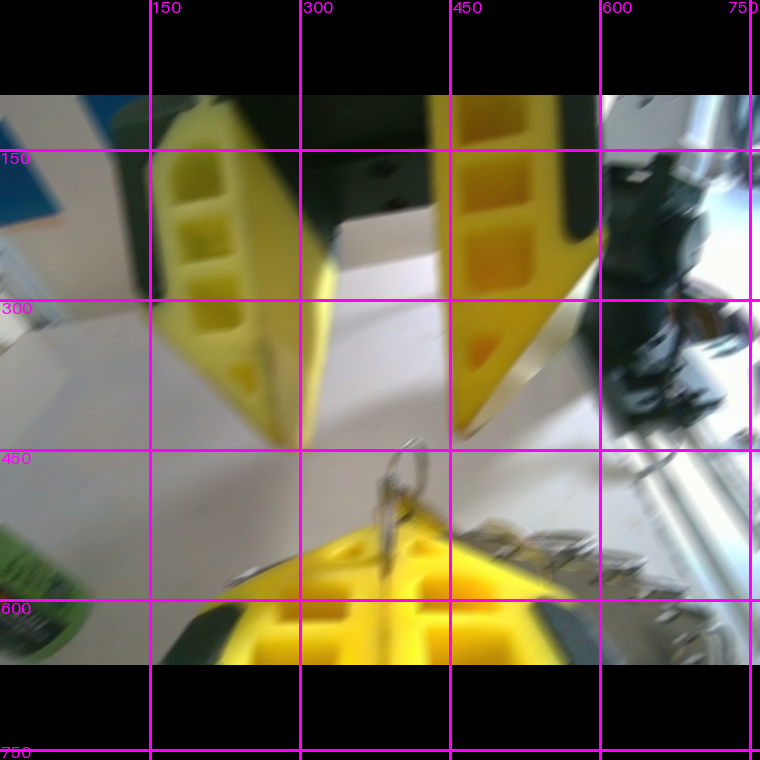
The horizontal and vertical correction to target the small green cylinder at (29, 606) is 209 millimeters to the left and 166 millimeters down.
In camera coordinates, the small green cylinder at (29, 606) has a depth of 272 millimeters.
